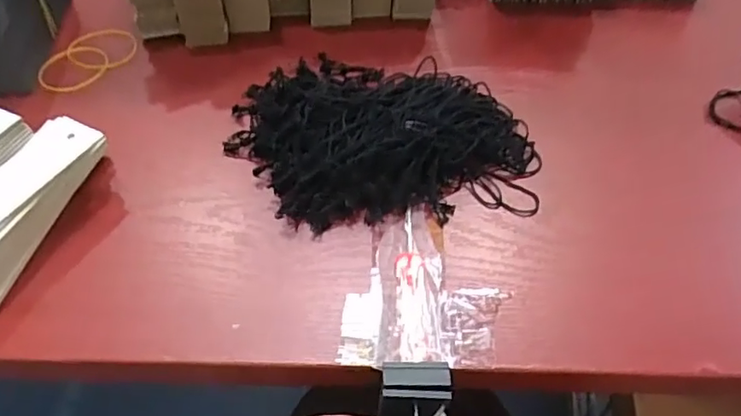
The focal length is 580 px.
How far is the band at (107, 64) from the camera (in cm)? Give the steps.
Edge pixels: (66, 54), (137, 43)
Physical span ≈ 5.6 cm
Apparent span = √((137 − 66)² + (54 − 43)²) = 72 px
Depth = focal length × physical span ÷ apparent span = 580 × 5.6 ÷ 72 = 45.1 cm
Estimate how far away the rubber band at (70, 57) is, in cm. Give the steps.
Edge pixels: (41, 86), (104, 52)
Physical span ≈ 5.3 cm
Apparent span = √((104 − 41)² + (86 − 52)²) = 72 px
Depth = focal length × physical span ÷ apparent span = 580 × 5.3 ÷ 72 = 42.7 cm
